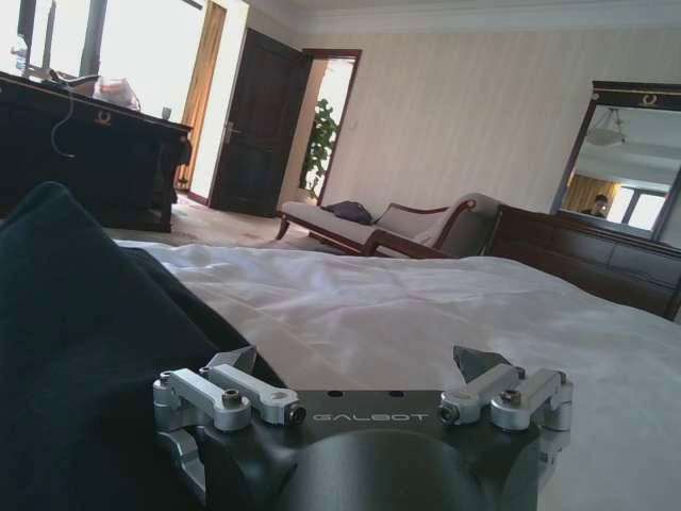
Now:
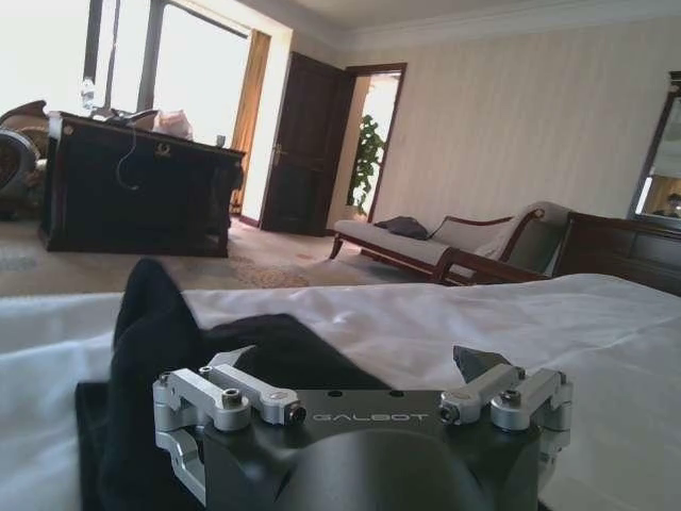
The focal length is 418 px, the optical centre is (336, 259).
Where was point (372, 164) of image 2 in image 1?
[326, 148]
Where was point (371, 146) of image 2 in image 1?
[326, 130]
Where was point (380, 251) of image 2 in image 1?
[324, 234]
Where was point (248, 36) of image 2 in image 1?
[203, 8]
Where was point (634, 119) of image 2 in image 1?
[562, 122]
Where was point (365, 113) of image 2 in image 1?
[321, 97]
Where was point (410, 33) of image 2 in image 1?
[366, 20]
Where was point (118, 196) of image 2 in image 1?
[53, 163]
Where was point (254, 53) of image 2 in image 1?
[209, 26]
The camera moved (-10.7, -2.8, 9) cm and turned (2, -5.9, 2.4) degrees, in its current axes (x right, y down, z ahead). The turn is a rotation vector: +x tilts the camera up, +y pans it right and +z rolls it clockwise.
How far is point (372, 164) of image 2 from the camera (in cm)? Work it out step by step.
Match in image 1: (326, 148)
Lens distortion: small
Corrected for the turn = (326, 148) rotated by (-2, 5.9, -2.4) degrees = (365, 163)
Disparity in x = 365 - 372 = -7 px, too small to triangulate
Depth ≈ 525.0 cm
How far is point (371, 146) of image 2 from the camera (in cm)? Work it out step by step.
Match in image 1: (326, 130)
Lens distortion: small
Corrected for the turn = (326, 130) rotated by (-2, 5.9, -2.4) degrees = (364, 145)
Disparity in x = 364 - 371 = -7 px, too small to triangulate
Depth ≈ 522.7 cm
